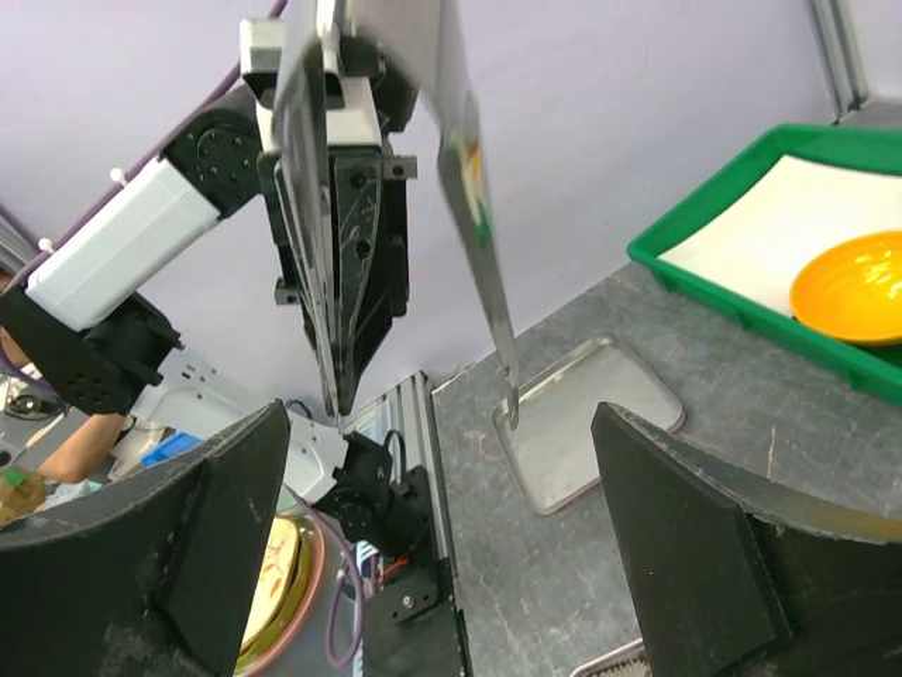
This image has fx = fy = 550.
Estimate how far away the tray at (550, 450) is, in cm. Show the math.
Real size ≈ 18.7 cm
Edge pixels: (512, 468), (650, 371)
Apparent size = sqrt((650 - 512)^2 + (468 - 371)^2) = 169 px
Depth = focal length * real size / apparent size = 550 * 18.7 / 169 = 60.9 cm
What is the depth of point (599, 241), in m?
0.822
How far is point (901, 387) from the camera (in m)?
0.374
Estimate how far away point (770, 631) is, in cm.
7.0
